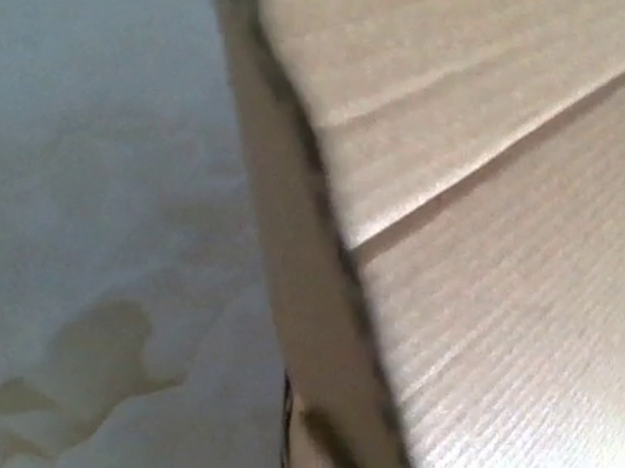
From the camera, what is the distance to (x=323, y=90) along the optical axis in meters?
0.075

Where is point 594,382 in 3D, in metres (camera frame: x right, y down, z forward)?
(0.073, 0.038, 0.159)

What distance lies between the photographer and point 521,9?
103 millimetres

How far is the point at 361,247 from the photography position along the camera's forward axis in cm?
8.3

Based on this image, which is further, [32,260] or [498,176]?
[32,260]

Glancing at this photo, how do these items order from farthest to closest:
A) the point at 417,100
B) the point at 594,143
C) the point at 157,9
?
the point at 157,9
the point at 594,143
the point at 417,100

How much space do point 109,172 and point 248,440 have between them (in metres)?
0.079

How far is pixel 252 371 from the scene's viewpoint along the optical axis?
178mm

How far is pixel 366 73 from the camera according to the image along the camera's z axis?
3.15 inches

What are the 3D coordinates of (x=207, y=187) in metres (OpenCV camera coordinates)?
(-0.026, -0.011, 0.171)

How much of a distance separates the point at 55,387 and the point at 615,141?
13.3cm

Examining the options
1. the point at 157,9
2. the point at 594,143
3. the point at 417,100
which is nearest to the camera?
the point at 417,100

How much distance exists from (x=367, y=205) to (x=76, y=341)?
0.089m

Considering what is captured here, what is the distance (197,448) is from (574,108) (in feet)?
0.392

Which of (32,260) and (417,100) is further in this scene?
(32,260)

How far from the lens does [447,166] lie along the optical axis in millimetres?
95

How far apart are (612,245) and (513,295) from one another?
0.159 ft

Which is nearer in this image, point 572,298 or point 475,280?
point 475,280

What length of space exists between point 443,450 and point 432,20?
0.067m

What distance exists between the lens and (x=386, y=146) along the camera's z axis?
0.084 m

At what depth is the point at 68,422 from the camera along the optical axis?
0.143 meters

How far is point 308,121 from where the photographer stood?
0.245 ft

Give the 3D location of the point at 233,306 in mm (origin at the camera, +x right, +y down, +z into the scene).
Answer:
(-21, 20, 175)
